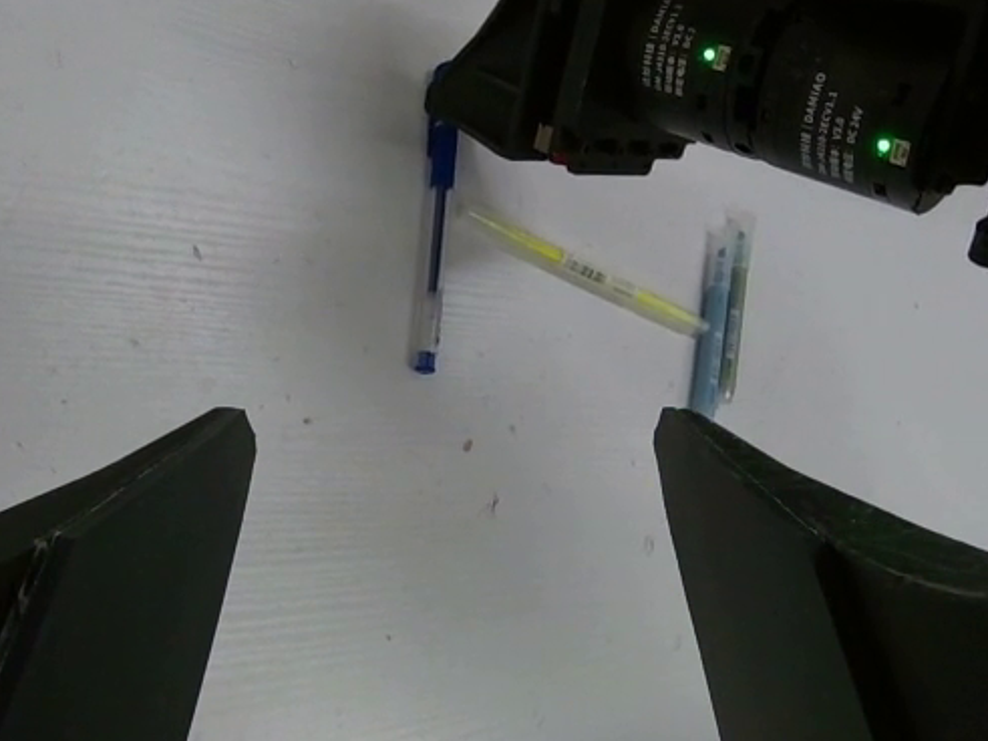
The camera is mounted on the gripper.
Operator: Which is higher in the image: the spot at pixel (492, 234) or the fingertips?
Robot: the spot at pixel (492, 234)
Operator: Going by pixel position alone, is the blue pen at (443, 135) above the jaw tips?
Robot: yes
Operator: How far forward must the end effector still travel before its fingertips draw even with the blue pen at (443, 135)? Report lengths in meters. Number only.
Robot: 0.21
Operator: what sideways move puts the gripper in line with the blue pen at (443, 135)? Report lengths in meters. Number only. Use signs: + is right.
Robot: -0.01
